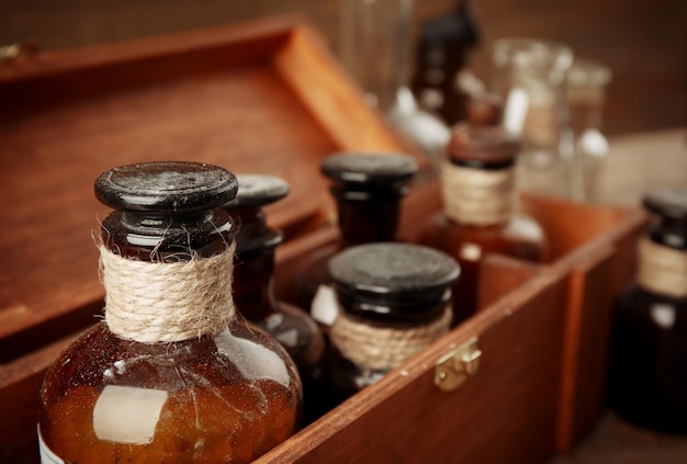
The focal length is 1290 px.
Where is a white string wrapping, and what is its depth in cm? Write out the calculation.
Position in the image: (167, 296)
Endpoints: (105, 297), (231, 295)
Size in pixels = sqrt((231 - 105)**2 + (297 - 295)**2) = 126 px
Real size ~ 3.5 cm
Depth = focal length * real size / size in pixels = 1290 * 3.5 / 126 = 35.8 cm
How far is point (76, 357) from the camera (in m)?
0.369
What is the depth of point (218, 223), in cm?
36.8
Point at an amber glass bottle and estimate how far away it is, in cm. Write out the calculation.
Position in the image: (263, 280)
Endpoints: (239, 174), (312, 418)
Size in pixels = sqrt((312 - 239)**2 + (418 - 174)**2) = 255 px
Real size ~ 8.8 cm
Depth = focal length * real size / size in pixels = 1290 * 8.8 / 255 = 44.5 cm
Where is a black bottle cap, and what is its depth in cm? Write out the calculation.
Position in the image: (166, 187)
Endpoints: (96, 188), (237, 185)
Size in pixels = sqrt((237 - 96)**2 + (188 - 185)**2) = 141 px
Real size ~ 3.9 cm
Depth = focal length * real size / size in pixels = 1290 * 3.9 / 141 = 35.7 cm
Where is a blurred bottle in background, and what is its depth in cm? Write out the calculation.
Position in the image: (539, 114)
Endpoints: (520, 38), (559, 196)
Size in pixels = sqrt((559 - 520)**2 + (196 - 38)**2) = 163 px
Real size ~ 9.2 cm
Depth = focal length * real size / size in pixels = 1290 * 9.2 / 163 = 72.8 cm
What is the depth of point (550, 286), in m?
0.507
